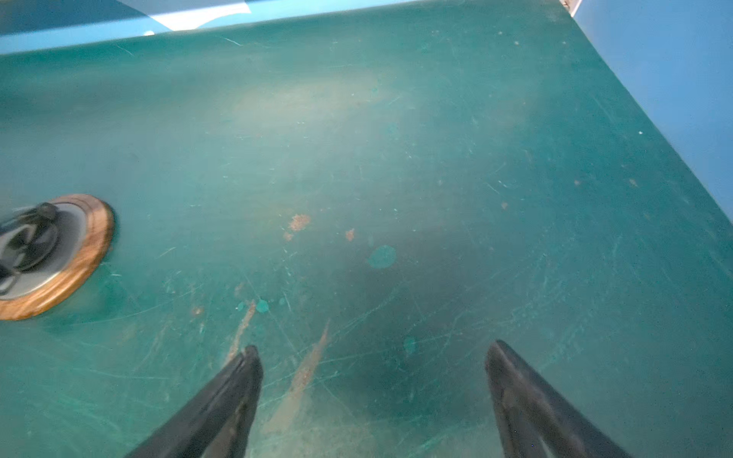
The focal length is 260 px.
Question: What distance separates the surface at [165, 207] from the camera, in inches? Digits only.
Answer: 8.3

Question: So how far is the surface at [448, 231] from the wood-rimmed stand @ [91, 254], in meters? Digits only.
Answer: 0.264

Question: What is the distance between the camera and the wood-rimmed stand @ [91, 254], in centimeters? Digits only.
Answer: 19.1

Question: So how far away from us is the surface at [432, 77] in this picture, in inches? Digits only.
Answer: 10.2

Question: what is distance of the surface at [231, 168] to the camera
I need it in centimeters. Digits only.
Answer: 22.6

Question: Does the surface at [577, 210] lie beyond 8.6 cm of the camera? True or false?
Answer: true

